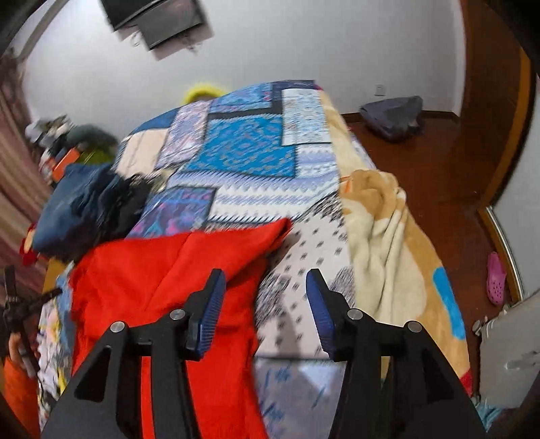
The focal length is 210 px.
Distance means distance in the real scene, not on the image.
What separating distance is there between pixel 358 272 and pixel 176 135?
2.118 ft

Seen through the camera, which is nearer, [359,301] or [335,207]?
[359,301]

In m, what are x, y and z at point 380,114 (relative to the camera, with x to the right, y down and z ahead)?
(0.711, -0.658, 0.992)

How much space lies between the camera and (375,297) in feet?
0.58

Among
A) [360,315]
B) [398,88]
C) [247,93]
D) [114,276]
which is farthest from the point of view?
[398,88]

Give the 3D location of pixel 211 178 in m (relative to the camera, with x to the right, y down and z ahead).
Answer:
(-0.102, -0.089, 0.394)

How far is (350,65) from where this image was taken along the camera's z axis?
989 mm

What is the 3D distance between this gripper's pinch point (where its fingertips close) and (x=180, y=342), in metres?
0.07

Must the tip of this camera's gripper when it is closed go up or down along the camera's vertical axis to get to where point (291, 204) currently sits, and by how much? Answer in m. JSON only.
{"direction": "up", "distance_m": 0.068}

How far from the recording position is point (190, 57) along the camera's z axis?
0.95 meters

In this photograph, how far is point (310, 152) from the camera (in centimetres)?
43.4

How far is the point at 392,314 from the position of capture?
6.45 inches

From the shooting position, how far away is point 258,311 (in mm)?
200

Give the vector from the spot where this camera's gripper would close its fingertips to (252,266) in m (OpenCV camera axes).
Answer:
(-0.012, 0.010, 0.095)

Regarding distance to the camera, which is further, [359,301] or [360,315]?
[359,301]

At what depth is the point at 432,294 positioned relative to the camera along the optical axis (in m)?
0.17

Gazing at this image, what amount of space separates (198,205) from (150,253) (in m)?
0.13

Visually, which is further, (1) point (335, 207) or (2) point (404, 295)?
(1) point (335, 207)

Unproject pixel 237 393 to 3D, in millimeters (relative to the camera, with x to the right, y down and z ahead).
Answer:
(-21, 142, 130)

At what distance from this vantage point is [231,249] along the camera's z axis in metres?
0.22

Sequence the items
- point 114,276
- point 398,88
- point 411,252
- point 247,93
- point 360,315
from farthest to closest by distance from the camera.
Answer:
point 398,88 > point 247,93 > point 114,276 > point 411,252 > point 360,315

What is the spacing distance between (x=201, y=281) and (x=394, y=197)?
28.9 cm

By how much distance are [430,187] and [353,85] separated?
84.7cm

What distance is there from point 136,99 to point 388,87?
72.55 inches

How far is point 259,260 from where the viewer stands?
0.23 meters

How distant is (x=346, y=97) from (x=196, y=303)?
61.86 inches

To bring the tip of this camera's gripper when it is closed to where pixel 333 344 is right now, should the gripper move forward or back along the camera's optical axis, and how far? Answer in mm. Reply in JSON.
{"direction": "back", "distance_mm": 64}
